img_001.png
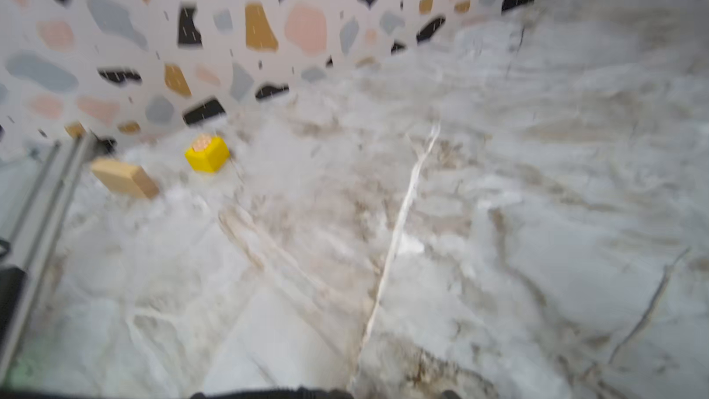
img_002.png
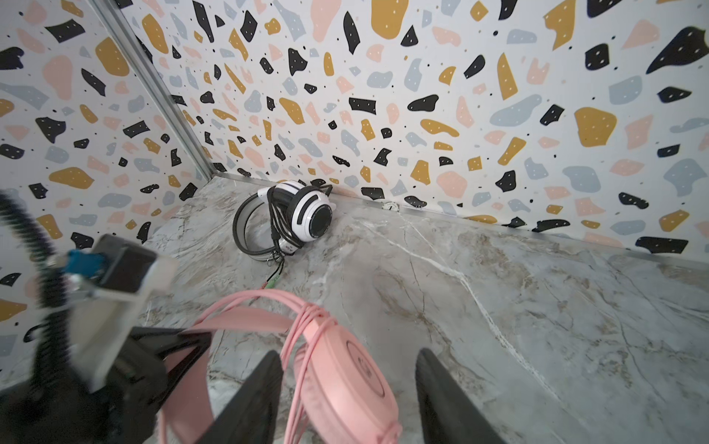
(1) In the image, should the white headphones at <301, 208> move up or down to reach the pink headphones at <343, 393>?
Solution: Down.
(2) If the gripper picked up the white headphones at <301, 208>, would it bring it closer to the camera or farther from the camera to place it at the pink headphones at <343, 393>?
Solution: Closer.
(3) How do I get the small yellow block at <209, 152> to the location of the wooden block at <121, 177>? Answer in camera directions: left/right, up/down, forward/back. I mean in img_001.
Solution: Left 7.6 centimetres, then down 2.3 centimetres, then back 1.0 centimetres.
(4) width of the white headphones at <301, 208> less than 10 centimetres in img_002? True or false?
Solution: False.
